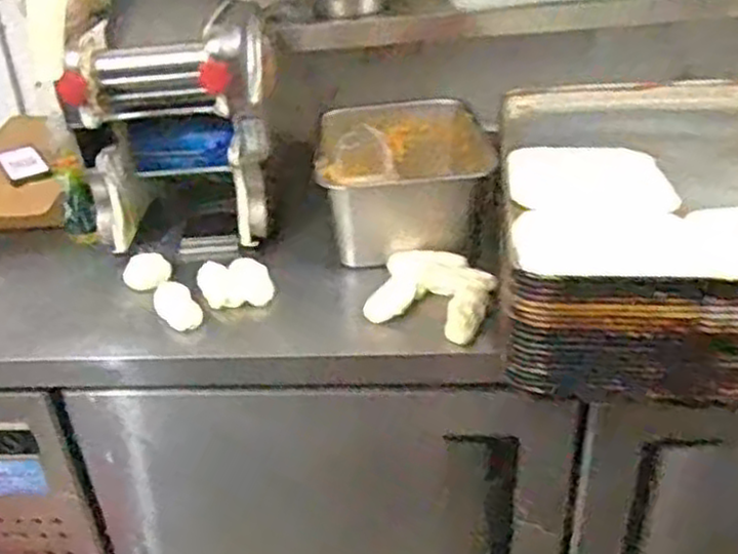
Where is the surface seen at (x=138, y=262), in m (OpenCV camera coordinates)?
(-0.375, -0.024, 1.234)

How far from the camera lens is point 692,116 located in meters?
1.36

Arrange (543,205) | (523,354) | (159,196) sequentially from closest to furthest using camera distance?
(523,354) < (543,205) < (159,196)

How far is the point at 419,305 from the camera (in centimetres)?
110.2

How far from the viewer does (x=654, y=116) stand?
53.03 inches

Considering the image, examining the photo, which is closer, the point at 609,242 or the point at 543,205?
the point at 609,242

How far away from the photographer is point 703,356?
87.5cm

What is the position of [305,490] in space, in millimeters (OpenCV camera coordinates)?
(-125, 414, 1481)

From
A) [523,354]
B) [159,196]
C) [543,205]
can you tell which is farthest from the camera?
[159,196]

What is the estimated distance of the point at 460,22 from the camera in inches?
56.65

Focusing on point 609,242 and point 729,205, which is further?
point 729,205

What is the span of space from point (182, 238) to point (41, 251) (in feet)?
0.91

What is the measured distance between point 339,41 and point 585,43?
0.52 metres

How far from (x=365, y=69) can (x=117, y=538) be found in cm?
99.4

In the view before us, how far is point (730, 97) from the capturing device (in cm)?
127.9

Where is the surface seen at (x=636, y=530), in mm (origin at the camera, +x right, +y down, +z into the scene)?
(402, 391, 1231)

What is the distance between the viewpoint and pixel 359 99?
1.57 m

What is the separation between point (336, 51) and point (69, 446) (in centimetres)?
85.1

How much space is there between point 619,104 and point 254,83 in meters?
0.58

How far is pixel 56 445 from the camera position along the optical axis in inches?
47.42

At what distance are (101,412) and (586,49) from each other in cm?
116.8

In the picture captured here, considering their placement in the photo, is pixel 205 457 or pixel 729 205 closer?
pixel 729 205

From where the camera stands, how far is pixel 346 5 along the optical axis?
4.694 feet
